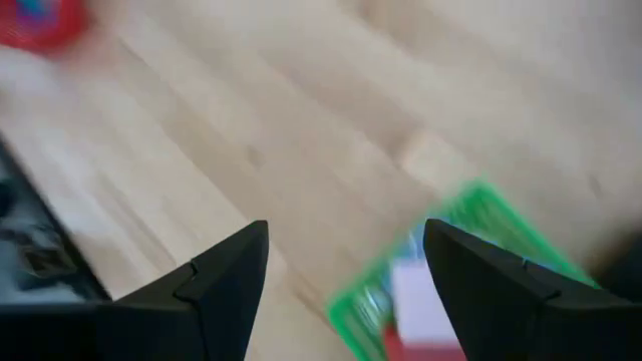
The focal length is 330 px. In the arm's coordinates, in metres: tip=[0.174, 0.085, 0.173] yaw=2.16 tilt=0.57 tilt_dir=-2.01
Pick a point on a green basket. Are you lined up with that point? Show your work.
Green basket: pixel (475, 211)
Where the gripper would land: (400, 224)
Offset right in the image ≈ 0.058 m
Offset up in the image ≈ 0.011 m
Image right, in the arm's axes = (cos(yaw), sin(yaw)) = (cos(2.16), sin(2.16)) = (-0.556, 0.831)
Image up, in the arm's axes = (-sin(yaw), cos(yaw)) = (-0.831, -0.556)
Move = offset right · image right + offset up · image up = 0.058 · (-0.556, 0.831) + 0.011 · (-0.831, -0.556) = (-0.041, 0.042) m
Goal = tip + move = (0.174, 0.085) + (-0.041, 0.042) = (0.133, 0.127) m
Length of the move = √((-0.041)² + 0.042²) = 0.059 m
Lined up (within 0.02 m)? 0.059 ≥ 0.02, so no
